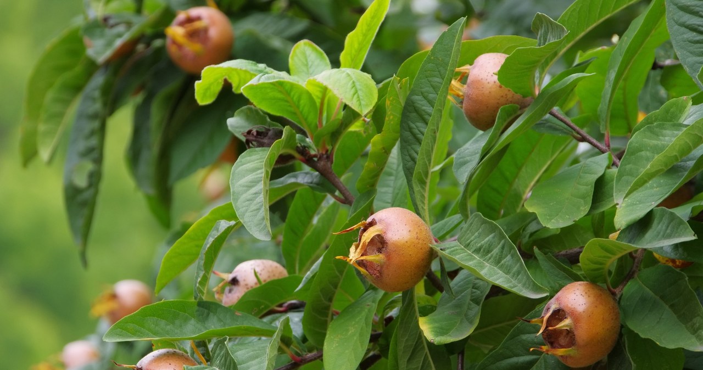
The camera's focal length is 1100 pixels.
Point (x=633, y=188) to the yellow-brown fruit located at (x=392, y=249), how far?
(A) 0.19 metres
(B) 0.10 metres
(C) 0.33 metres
B
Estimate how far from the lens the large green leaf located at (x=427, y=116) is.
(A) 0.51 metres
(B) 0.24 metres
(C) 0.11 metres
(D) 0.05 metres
A
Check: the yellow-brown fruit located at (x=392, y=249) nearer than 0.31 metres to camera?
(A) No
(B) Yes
A
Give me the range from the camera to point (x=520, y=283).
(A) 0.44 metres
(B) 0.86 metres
A
